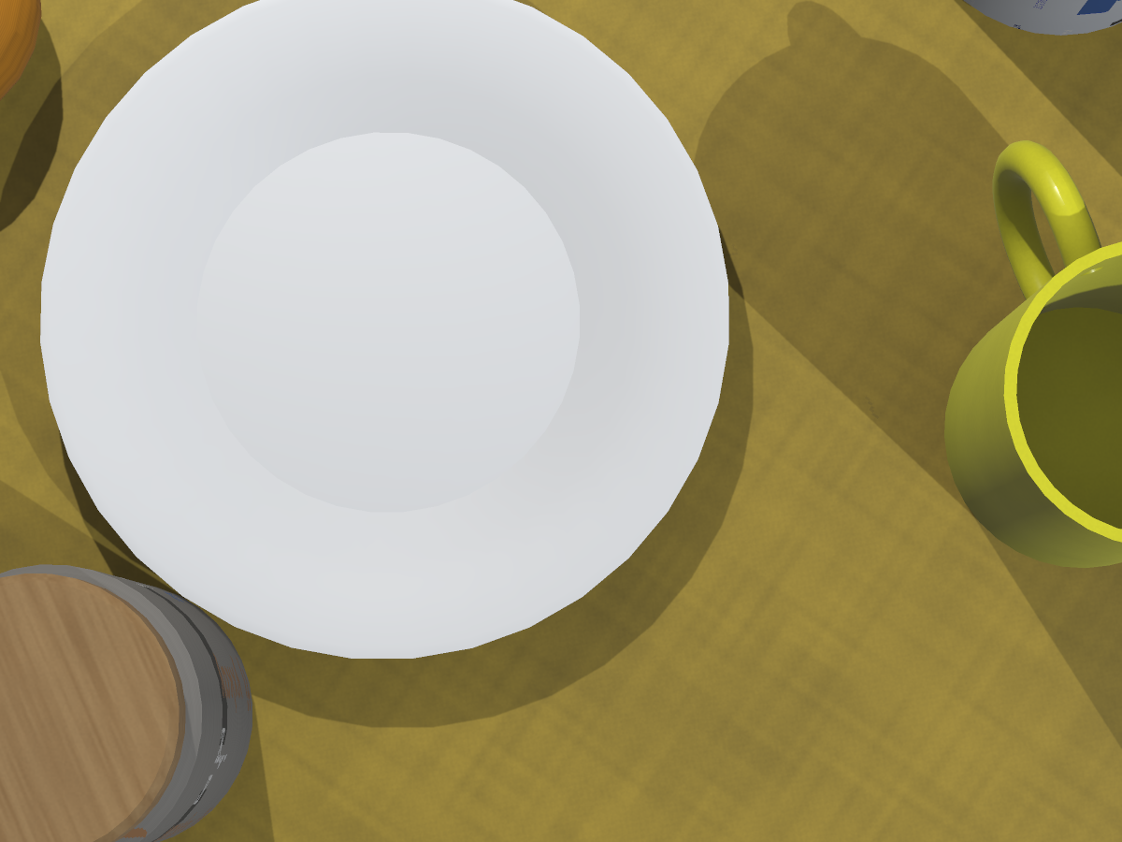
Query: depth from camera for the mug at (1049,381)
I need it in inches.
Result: 29.7
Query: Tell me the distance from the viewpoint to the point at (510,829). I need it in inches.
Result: 29.4
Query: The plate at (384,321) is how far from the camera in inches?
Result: 29.8
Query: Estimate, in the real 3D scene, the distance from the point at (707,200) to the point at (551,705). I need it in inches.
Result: 5.6
